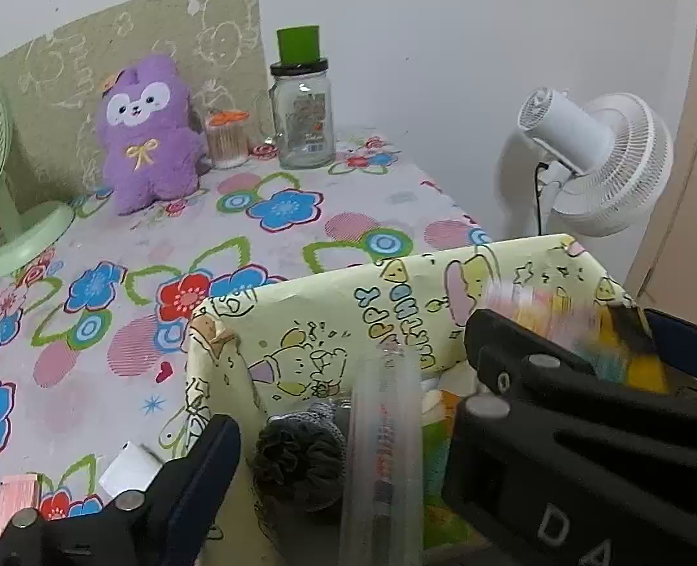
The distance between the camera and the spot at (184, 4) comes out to 435 millimetres.
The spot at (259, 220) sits 413 millimetres from the camera.
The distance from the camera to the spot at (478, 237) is 369 millimetres.
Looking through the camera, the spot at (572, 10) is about 562 millimetres away.
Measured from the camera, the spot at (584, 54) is 630 millimetres away.
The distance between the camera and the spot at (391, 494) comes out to 130 millimetres.
